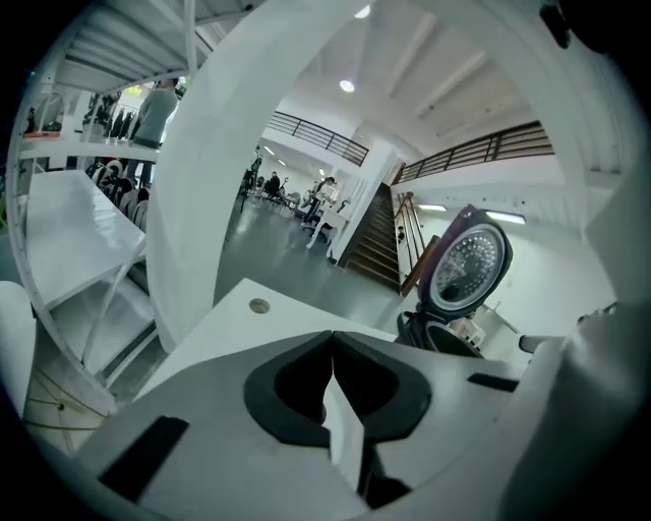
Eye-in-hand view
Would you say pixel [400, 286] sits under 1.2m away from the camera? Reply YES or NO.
NO

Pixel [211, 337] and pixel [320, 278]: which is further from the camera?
pixel [320, 278]

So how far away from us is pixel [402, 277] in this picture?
2.94m

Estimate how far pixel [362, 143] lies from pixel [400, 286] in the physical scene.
5.12m

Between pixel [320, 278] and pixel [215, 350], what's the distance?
1.84m

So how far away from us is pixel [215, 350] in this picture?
0.23m

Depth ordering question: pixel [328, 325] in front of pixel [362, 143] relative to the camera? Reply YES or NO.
YES

